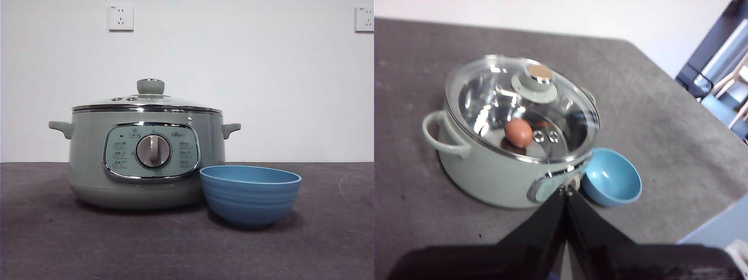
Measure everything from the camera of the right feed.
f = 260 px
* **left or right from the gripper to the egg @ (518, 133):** Left.
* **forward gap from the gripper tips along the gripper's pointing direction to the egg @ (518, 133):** 0.30 metres.
